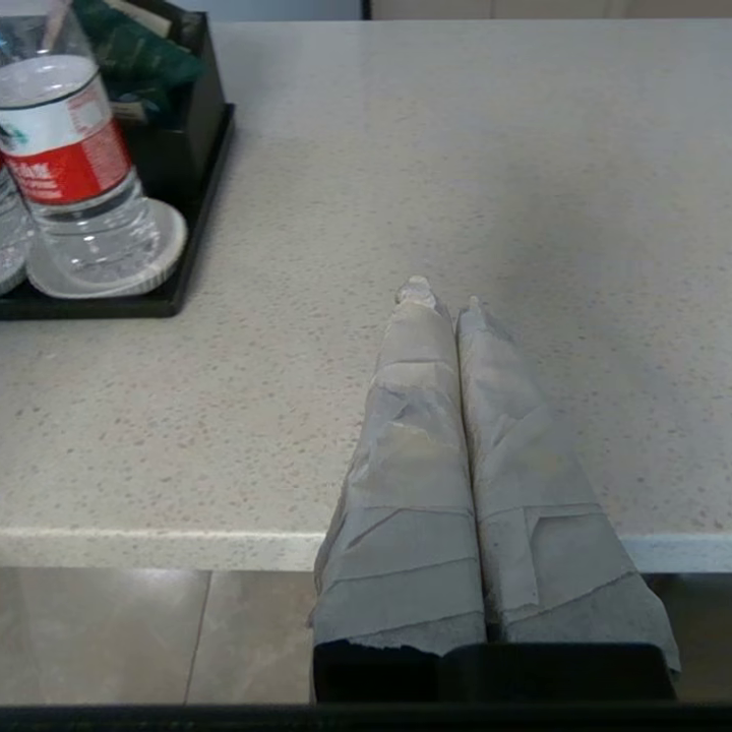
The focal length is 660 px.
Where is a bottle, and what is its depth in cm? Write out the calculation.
Pixel: (29, 69)
Endpoints: (6, 162), (114, 120)
Size in pixels = sqrt((114 - 6)**2 + (162 - 120)**2) = 116 px
Real size ~ 5.7 cm
Distance from the camera = focal length * real size / size in pixels = 660 * 5.7 / 116 = 32.4 cm
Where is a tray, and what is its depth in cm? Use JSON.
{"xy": [20, 306], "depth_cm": 35.7}
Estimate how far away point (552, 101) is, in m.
0.51
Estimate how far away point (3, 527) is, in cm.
27.8
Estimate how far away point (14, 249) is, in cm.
38.5
